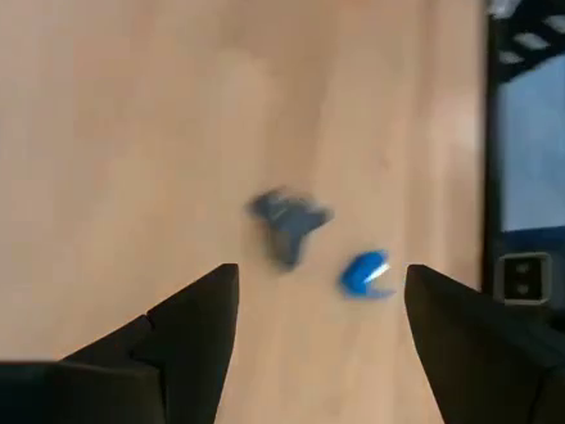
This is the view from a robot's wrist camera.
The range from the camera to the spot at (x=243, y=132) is 0.305 metres.
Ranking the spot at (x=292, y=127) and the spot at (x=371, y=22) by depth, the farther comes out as the spot at (x=371, y=22).
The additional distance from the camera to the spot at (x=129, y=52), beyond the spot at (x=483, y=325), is 0.208 metres.
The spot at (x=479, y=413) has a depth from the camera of 0.073 metres.
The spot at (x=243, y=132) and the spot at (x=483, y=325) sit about 0.254 metres from each other.
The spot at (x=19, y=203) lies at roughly 0.233 metres from the camera.
